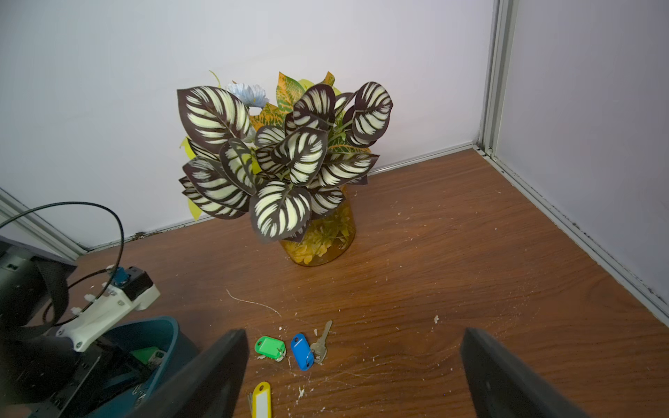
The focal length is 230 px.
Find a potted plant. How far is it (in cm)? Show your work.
Location: (275, 163)
Edges: (257, 234), (289, 77)
Apparent size = sqrt((289 - 257)^2 + (234 - 77)^2) = 160 px
Physical size: about 14.6 cm
Distance from the camera = focal length * physical size / apparent size = 230 * 14.6 / 160 = 21.0 cm
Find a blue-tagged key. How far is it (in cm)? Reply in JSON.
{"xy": [300, 349], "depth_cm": 32.0}
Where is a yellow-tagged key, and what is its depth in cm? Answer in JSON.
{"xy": [261, 392], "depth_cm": 29.5}
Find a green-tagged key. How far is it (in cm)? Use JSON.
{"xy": [270, 347], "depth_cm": 33.3}
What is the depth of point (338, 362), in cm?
30.1
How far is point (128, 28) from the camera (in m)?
0.421
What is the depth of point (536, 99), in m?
0.432
